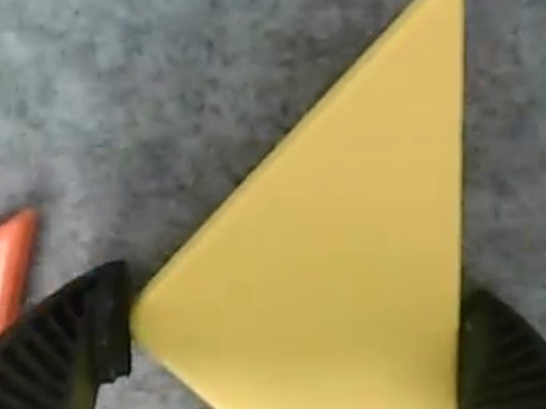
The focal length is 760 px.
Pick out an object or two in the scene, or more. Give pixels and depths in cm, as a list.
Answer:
- yellow triangle (343, 291): 11.3 cm

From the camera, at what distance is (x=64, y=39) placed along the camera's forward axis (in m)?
0.114

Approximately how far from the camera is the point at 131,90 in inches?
4.58

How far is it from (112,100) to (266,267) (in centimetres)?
3.5

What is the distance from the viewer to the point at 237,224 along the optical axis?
0.111m

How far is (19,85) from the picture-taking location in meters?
0.116

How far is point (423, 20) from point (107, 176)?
5.3 centimetres

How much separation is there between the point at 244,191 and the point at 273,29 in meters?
0.025

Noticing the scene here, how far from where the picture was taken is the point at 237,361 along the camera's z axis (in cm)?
11.6

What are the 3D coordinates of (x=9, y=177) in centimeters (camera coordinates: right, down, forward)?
(-4.3, -0.4, 12.0)

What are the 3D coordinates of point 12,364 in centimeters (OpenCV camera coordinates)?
(-3.4, 2.1, 9.6)

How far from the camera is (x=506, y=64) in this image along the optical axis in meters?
0.115

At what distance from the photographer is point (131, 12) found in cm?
11.3

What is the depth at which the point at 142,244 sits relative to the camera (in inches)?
4.83

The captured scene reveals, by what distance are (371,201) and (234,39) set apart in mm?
32
